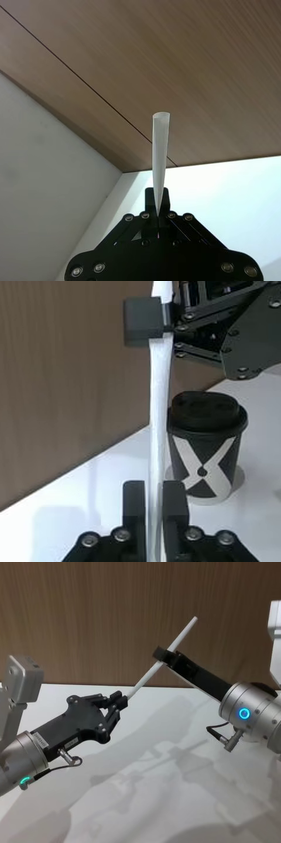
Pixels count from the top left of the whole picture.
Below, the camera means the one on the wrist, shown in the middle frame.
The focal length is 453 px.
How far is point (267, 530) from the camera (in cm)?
45.4
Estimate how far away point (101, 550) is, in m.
0.155
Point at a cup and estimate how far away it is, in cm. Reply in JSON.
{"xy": [208, 454], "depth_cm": 45.8}
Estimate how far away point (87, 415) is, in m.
0.585
